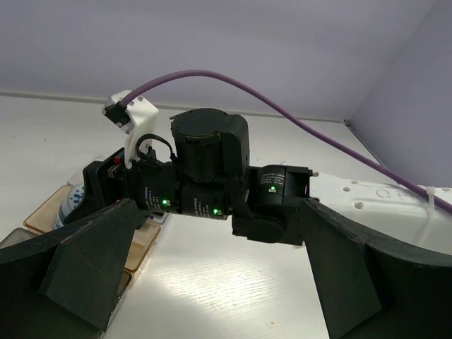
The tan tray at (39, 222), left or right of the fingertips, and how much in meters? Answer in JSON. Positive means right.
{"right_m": -0.24}
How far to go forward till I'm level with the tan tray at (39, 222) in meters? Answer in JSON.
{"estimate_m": 0.10}
